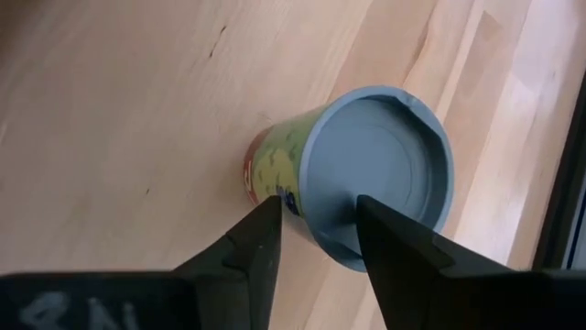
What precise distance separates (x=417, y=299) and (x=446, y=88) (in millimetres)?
206

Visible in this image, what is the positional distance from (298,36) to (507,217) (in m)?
0.232

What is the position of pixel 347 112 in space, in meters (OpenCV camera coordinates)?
(0.019, -0.019, 0.105)

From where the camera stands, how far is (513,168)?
25.6cm

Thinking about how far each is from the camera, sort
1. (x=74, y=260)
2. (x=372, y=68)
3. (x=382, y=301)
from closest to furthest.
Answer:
(x=382, y=301)
(x=74, y=260)
(x=372, y=68)

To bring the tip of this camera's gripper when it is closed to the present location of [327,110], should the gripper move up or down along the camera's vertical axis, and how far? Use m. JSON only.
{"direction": "up", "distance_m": 0.036}

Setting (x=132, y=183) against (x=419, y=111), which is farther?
(x=132, y=183)

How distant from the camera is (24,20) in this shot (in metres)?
0.133

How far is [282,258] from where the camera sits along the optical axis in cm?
17.8

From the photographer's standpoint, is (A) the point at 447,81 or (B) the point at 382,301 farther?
(A) the point at 447,81

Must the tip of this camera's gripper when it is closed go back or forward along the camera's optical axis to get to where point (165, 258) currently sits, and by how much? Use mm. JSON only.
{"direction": "forward", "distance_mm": 45}

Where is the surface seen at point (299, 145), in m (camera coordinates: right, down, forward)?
(0.002, -0.006, 0.099)

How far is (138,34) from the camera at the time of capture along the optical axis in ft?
0.492

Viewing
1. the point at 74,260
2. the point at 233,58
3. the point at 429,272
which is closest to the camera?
the point at 429,272

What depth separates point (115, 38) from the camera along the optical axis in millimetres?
146

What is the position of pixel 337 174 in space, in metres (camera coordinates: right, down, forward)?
(0.015, 0.003, 0.104)

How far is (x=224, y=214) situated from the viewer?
6.51 inches

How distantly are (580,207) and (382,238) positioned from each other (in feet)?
0.986

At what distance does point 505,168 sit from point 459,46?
112mm

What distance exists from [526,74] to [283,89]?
23.4cm

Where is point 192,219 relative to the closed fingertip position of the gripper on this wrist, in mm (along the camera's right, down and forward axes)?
(-65, 11, 50)

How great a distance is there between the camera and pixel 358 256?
0.105 metres

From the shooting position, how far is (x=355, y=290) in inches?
7.74

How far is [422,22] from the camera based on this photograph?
0.219m

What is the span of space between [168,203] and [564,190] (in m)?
0.341

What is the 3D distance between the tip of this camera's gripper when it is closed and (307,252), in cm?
8.3
